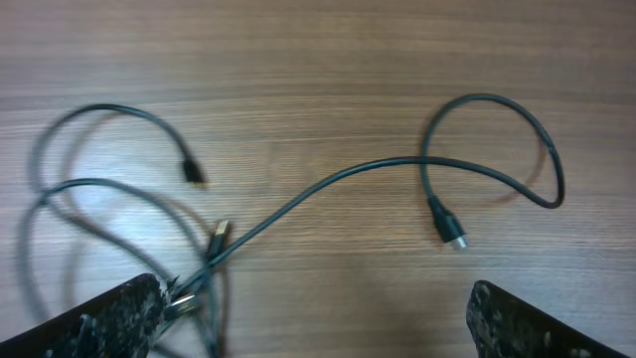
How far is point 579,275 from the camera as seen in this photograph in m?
0.296

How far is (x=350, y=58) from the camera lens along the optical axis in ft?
1.088

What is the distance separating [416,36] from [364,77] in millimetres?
78

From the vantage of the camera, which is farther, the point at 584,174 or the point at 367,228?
the point at 584,174

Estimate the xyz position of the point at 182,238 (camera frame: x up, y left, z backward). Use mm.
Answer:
(-51, 119, -280)

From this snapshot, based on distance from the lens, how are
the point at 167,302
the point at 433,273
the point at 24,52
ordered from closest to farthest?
1. the point at 167,302
2. the point at 433,273
3. the point at 24,52

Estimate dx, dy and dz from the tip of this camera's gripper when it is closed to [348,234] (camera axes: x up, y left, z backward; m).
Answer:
(-0.015, -0.028, -0.195)

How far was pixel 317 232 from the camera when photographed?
28.9 cm

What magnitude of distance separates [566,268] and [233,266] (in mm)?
306

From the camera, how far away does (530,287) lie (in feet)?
0.952

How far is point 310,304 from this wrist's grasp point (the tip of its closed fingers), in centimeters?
19.4

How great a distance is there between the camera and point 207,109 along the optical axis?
0.309 metres

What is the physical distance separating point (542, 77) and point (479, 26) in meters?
0.086

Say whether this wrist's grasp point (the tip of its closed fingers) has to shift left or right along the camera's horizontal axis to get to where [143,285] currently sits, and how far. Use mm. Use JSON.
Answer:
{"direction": "left", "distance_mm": 46}

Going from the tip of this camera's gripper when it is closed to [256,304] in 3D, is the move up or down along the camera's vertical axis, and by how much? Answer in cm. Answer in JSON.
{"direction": "down", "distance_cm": 7.2}

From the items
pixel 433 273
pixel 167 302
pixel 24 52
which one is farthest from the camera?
pixel 24 52

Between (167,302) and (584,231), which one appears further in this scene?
(584,231)

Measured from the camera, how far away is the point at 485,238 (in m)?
0.298

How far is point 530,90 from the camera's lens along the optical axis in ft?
1.106

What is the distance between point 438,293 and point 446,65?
0.230 m

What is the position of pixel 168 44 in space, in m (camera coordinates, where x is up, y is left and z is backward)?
(0.137, 0.151, -0.322)

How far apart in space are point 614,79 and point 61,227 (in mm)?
571

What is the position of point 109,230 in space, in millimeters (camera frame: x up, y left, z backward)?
(-44, 181, -278)

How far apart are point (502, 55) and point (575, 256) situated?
216 millimetres

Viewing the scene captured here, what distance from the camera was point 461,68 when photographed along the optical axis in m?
0.338

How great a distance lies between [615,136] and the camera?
332mm

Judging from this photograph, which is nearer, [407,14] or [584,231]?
[584,231]
